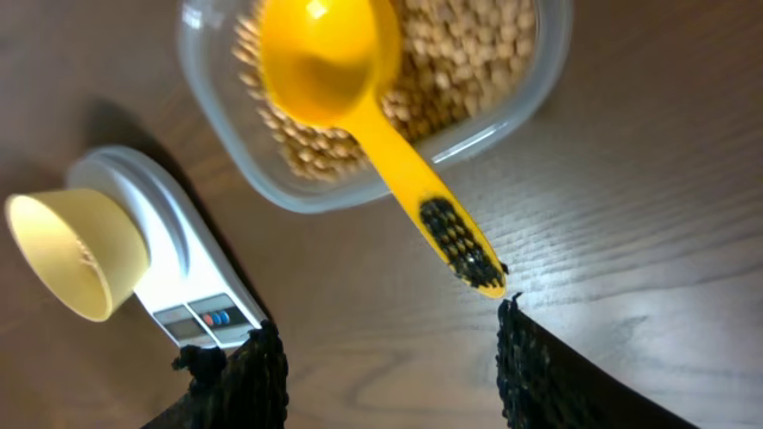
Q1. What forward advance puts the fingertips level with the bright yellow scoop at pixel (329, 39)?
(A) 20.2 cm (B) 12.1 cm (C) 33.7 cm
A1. B

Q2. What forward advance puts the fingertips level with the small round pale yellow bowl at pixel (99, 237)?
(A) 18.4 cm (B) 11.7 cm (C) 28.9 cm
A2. A

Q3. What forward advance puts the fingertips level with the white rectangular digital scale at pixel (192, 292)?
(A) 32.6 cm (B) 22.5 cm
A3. B

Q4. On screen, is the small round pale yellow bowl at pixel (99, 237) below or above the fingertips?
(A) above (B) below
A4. A

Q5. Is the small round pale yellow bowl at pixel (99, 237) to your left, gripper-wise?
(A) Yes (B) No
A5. A

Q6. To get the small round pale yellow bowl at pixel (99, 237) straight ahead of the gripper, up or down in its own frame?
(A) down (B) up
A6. A

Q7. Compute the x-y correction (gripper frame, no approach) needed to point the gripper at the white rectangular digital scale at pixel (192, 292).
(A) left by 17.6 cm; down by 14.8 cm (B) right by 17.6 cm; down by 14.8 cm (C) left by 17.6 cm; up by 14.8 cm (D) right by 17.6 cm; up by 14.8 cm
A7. A

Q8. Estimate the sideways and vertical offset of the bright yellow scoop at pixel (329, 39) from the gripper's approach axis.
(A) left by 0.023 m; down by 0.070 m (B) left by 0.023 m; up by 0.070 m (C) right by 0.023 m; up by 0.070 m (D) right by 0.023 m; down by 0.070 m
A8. B

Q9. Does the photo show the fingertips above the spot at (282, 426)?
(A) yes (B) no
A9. A

